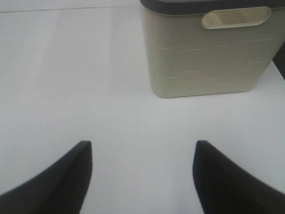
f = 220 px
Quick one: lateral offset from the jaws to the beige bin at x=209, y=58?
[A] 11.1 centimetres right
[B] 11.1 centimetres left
[A]
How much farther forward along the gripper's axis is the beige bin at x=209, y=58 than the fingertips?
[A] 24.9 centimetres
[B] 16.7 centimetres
[A]
